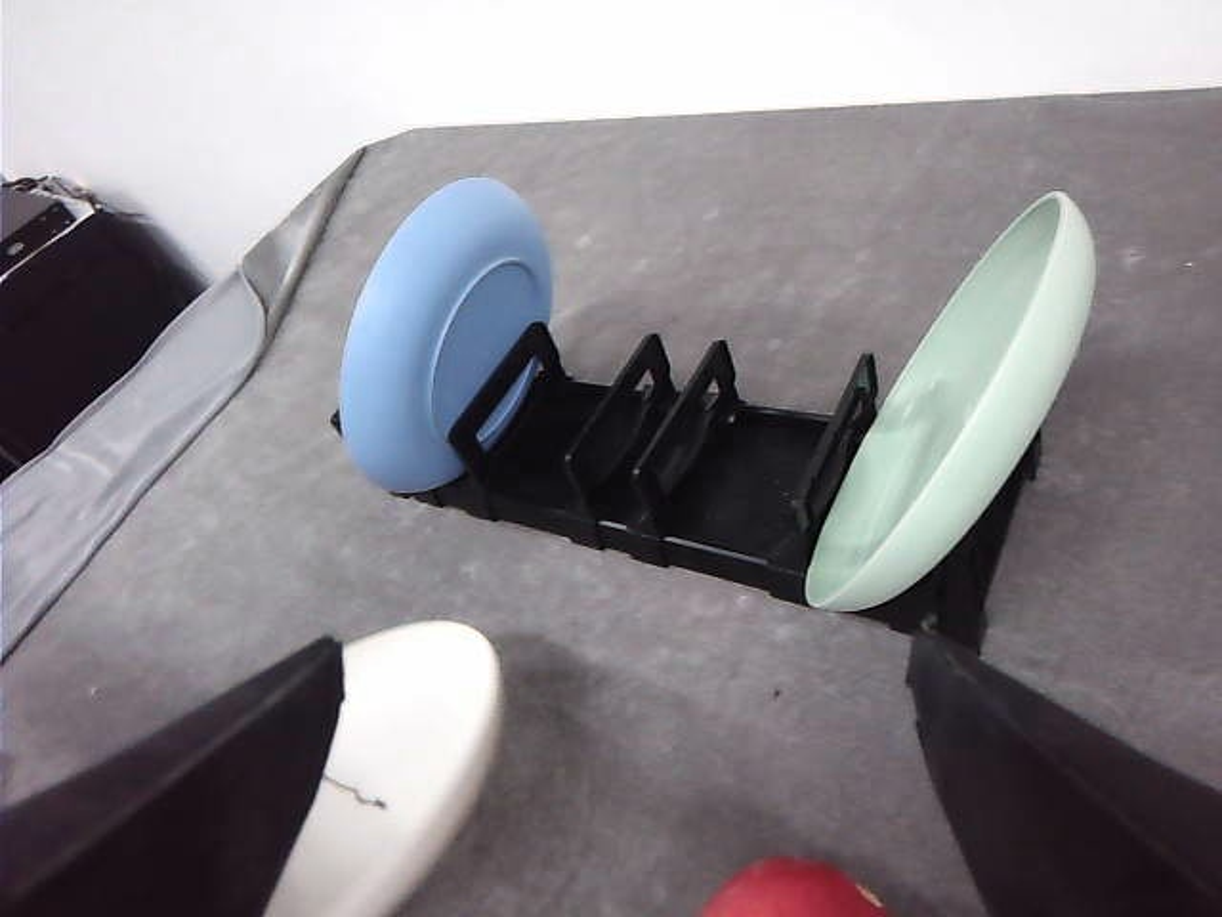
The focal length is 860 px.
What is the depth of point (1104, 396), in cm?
46.7
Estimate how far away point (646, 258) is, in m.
0.70
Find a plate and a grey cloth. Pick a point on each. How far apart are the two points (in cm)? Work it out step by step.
Plate: at (978, 339), depth ≈ 41.5 cm
Grey cloth: at (701, 725), depth ≈ 42.1 cm
Difference in the image plane ≈ 22.9 cm
Depth difference = 42.1 - 41.5 = 0.6 cm
Distance = √(difference in the image plane² + depth difference²) = √(22.9² + 0.6²) = 22.9 cm
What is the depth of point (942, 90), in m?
0.71
